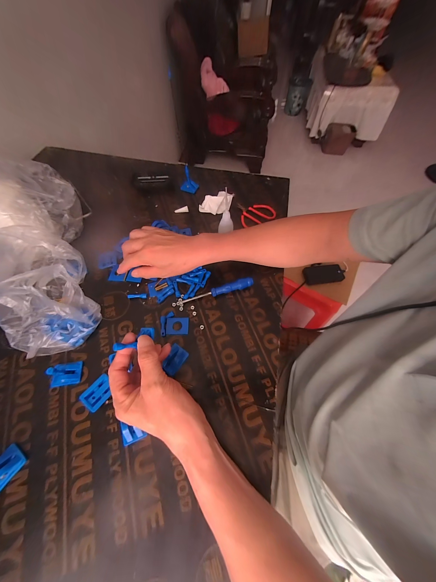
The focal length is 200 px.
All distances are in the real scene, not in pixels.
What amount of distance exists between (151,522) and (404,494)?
0.295m

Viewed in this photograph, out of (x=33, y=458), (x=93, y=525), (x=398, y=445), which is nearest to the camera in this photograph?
(x=398, y=445)

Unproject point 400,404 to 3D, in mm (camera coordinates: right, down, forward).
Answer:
(216, 134, 235)

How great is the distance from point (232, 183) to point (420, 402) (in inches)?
22.67

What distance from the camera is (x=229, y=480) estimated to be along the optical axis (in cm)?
21.9

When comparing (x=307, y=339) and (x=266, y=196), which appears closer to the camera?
(x=266, y=196)

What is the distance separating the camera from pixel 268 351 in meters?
0.357

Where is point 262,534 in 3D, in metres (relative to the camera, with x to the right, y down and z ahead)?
(0.045, 0.248, 0.203)

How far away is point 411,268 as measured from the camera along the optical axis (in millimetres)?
259

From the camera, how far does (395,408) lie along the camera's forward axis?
0.239 m

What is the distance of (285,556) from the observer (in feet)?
0.653

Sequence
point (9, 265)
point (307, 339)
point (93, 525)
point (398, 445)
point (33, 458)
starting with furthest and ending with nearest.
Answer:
point (307, 339) → point (9, 265) → point (33, 458) → point (93, 525) → point (398, 445)

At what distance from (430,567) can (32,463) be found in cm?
46.3

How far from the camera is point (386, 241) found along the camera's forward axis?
0.929ft

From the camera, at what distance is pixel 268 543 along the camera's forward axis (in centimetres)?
20.0

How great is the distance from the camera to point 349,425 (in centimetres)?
28.8

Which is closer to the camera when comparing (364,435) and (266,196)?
(364,435)

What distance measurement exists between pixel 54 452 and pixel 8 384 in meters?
0.141

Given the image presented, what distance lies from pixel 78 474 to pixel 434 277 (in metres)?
0.530

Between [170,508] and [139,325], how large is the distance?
26.0 cm

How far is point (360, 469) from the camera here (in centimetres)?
26.3

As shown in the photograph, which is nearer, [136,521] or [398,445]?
[398,445]

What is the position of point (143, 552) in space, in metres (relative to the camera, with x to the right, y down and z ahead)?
(-0.090, 0.314, 0.239)
